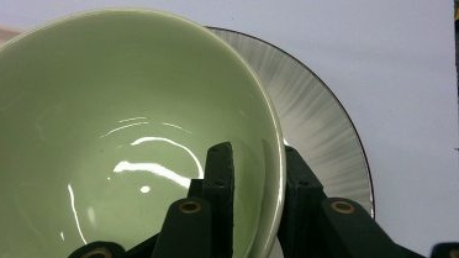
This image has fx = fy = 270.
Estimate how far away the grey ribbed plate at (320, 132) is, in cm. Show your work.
True span ≈ 10.1 cm
Edge pixels: (257, 39), (373, 212)
Span in the image = √((373 − 257)² + (212 − 39)²) = 208 px
Distance from the camera = focal length × true span ÷ span in the image = 270 × 10.1 ÷ 208 = 13.1 cm
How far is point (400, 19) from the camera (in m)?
0.178
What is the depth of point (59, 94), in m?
0.102
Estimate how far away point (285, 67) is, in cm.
13.9
